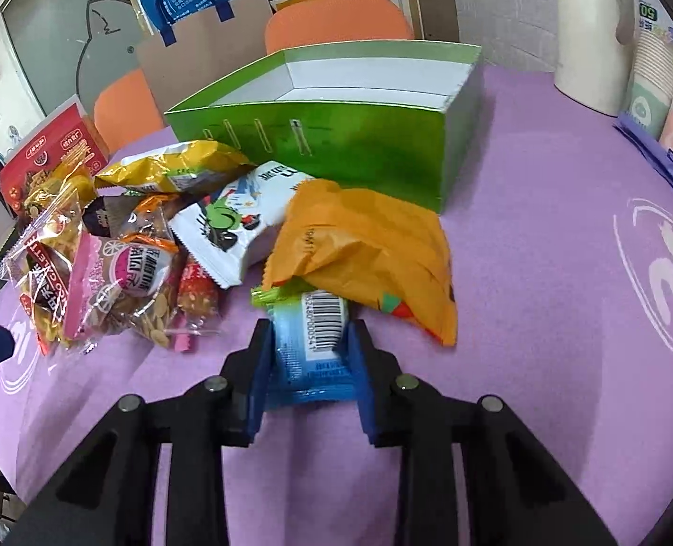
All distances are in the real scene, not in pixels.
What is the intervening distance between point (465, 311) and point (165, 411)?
12.6 centimetres

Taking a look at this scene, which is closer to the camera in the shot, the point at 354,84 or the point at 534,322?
the point at 534,322

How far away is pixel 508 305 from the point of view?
0.123 m

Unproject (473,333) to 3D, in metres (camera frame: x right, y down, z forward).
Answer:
(0.062, 0.028, 0.119)

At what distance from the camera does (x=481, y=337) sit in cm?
11.7

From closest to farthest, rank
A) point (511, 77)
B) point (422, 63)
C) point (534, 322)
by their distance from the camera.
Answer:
point (534, 322), point (422, 63), point (511, 77)

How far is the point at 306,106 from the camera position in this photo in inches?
5.76

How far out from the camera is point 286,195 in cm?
15.2

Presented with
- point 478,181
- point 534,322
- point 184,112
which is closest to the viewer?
point 534,322

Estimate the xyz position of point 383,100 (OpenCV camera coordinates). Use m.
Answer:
(0.056, -0.191, 0.280)

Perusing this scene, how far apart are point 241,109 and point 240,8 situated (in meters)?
0.652

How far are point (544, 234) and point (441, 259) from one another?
8.0 cm

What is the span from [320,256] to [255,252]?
0.042m

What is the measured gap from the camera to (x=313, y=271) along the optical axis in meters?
0.118

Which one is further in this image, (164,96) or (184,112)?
(164,96)

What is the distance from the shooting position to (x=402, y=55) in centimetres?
25.1

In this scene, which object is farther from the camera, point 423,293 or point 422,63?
point 422,63

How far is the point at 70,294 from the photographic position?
4.11 inches

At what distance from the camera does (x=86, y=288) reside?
11.1 centimetres

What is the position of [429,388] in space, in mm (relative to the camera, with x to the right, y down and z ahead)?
(28, 34, 78)

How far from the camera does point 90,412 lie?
0.116 metres

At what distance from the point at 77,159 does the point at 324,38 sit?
0.572 m

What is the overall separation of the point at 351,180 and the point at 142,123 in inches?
34.58
